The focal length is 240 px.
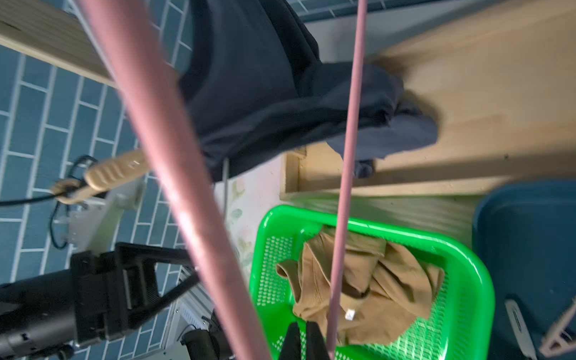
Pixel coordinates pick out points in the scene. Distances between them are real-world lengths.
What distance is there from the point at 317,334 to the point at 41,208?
69.1 centimetres

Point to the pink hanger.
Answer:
(148, 95)

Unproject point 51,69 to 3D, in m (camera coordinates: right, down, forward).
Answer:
(-0.460, -0.198, 0.503)

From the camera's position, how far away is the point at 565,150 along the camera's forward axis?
0.299 meters

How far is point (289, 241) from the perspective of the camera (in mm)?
519

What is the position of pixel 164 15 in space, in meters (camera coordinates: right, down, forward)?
(-0.302, -0.377, 0.631)

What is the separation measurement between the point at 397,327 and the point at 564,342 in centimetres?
19.4

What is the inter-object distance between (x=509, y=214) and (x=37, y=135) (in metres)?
0.834

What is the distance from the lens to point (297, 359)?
0.070m

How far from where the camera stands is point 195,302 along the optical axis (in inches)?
28.67

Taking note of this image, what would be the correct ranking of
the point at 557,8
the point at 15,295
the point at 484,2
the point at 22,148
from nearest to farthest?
the point at 15,295 < the point at 557,8 < the point at 484,2 < the point at 22,148

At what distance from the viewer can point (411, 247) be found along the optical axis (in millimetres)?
382

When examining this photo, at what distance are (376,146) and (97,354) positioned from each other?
2.919ft

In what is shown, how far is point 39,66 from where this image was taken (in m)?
0.490

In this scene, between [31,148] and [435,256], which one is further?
[31,148]

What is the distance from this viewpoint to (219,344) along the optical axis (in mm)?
550

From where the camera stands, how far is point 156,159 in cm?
4.4

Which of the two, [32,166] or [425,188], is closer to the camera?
[425,188]
